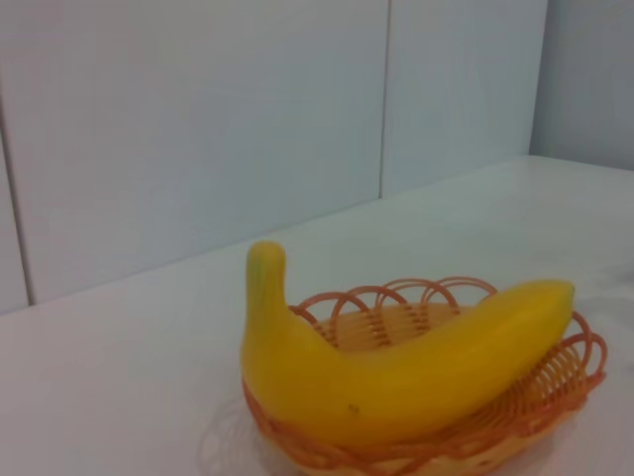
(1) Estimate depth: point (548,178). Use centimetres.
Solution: Looks like 78.0cm.
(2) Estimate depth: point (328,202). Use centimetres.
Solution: 62.6cm, roughly.
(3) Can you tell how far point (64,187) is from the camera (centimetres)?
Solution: Roughly 41.8cm from the viewpoint.
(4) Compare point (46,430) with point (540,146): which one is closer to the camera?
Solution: Point (46,430) sits closer.
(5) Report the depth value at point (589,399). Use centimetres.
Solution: Roughly 32.5cm from the viewpoint.
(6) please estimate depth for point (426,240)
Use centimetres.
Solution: Its depth is about 55.9cm.
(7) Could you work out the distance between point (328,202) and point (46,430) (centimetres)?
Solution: Roughly 38.2cm in a straight line.
